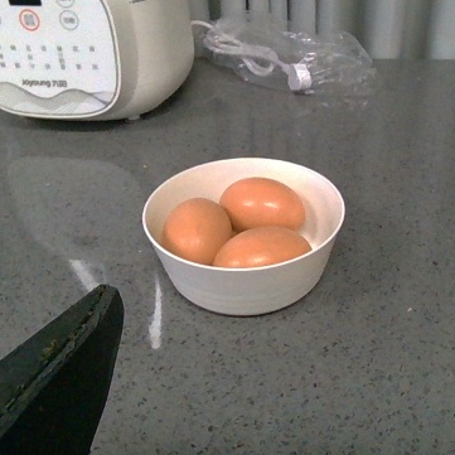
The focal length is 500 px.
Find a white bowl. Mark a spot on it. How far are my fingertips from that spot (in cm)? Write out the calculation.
Where the fingertips would meet: pixel (315, 299), depth ≈ 10.0 cm
White bowl: pixel (262, 290), depth ≈ 26.1 cm
Forward = object depth - fingertip depth = 26.1 - 10.0 = 16.1 cm
Right of the fingertips ≈ -1.5 cm
Down from the fingertips ≈ 3.1 cm
Distance = √(forward² + right² + down²) = √(16.1² + (-1.5)² + 3.1²) = 16.5 cm
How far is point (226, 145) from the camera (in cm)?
47.4
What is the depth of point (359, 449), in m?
0.21
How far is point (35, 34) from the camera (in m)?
0.44
